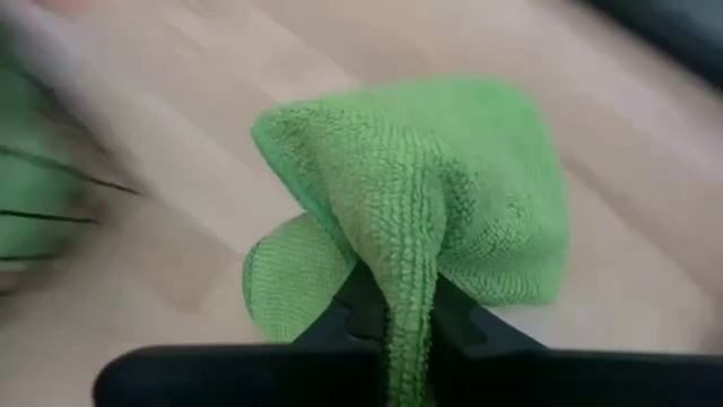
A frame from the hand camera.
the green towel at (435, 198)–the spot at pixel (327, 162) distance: 3.2 cm
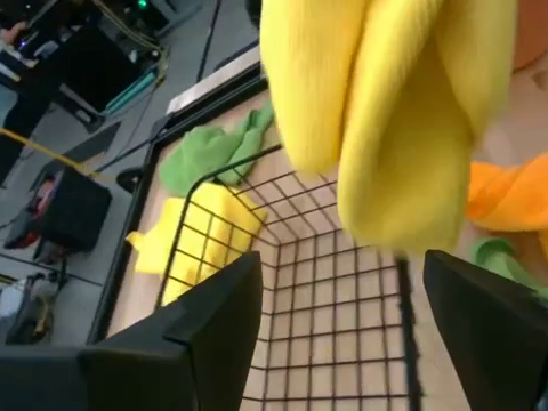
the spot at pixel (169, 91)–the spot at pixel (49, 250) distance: 188.3 cm
